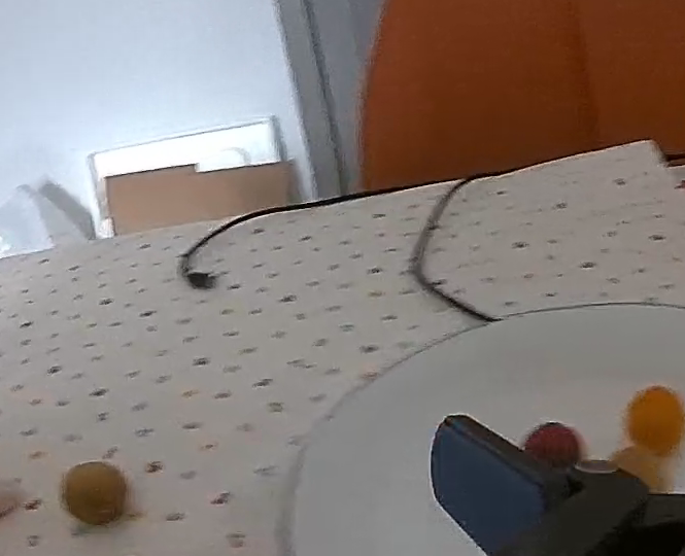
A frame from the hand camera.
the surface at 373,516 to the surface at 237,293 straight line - 24 centimeters.
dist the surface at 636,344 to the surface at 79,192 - 173 centimeters.
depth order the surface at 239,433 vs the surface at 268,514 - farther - The surface at 239,433.
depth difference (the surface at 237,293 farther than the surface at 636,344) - 17 centimeters.
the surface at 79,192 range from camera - 183 centimeters.
